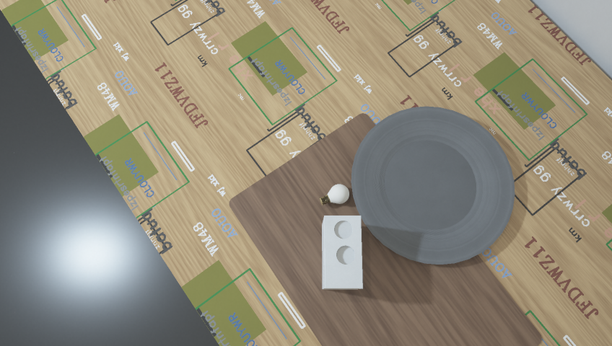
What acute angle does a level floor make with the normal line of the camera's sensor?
74 deg
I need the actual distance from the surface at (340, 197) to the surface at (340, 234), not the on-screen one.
74mm
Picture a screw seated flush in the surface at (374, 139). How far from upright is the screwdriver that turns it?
13 deg
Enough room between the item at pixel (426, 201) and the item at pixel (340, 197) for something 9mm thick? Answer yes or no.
no
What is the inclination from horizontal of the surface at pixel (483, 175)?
19 deg
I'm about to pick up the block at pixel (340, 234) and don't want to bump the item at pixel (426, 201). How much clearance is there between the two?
10mm
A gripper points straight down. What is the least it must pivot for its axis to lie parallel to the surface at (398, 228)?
74 deg
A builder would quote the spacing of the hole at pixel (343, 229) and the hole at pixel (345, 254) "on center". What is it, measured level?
30mm
